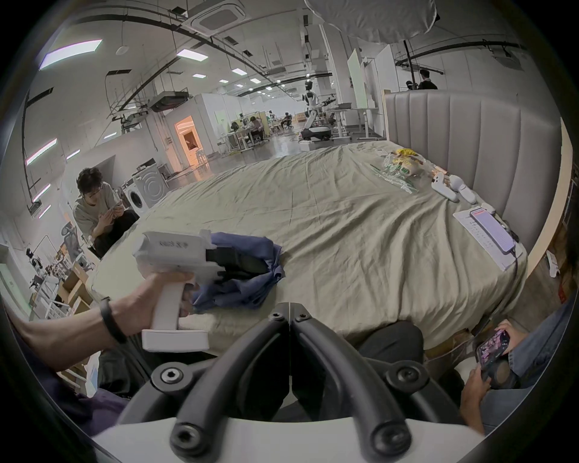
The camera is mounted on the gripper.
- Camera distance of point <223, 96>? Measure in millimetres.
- I'd say 5639 mm.
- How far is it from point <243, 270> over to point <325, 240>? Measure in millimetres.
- I get 191 mm.
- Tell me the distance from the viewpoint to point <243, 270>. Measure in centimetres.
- It's 28 cm away.
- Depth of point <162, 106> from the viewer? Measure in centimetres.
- Point <162, 106> sits about 424 cm away.
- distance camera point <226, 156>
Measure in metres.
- Point <226, 156> sits about 5.62 m away.
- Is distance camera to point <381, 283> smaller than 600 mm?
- yes
